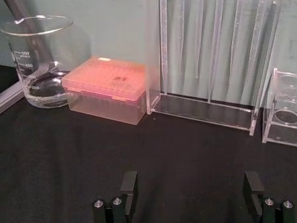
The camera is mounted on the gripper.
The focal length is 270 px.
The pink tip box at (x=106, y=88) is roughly 12 cm across.
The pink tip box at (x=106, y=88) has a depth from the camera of 35 cm.
